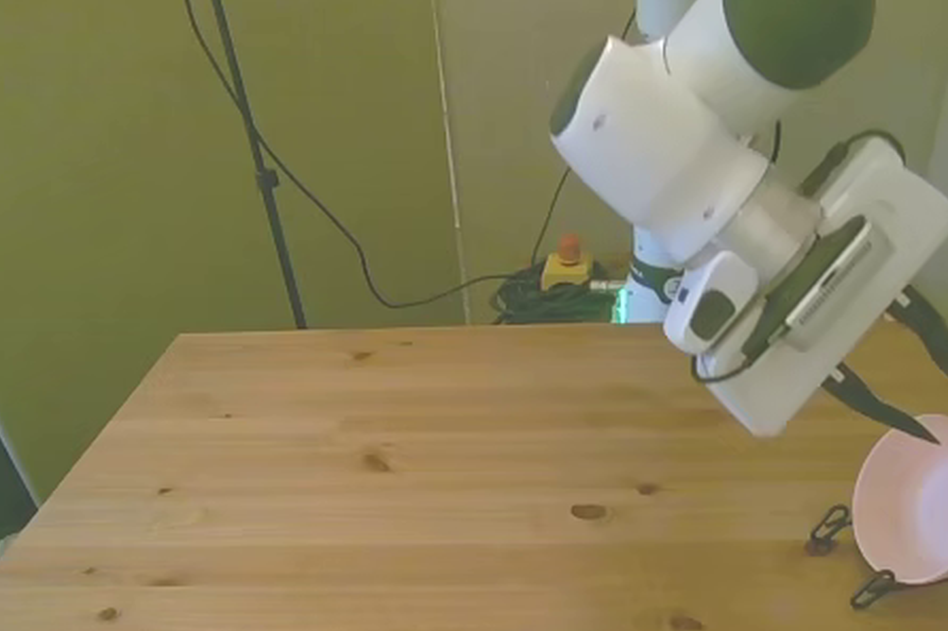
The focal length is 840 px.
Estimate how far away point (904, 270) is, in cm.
54.8
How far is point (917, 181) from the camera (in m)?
0.538
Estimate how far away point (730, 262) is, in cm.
52.3
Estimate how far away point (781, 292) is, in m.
0.540
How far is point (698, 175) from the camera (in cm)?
51.1
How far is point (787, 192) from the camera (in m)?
0.524
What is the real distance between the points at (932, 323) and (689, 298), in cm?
16.5
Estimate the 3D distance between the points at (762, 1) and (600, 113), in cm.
11.0
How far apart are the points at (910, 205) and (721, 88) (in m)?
0.143
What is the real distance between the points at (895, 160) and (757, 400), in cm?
17.6
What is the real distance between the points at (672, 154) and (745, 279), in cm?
8.9
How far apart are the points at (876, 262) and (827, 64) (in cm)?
12.9
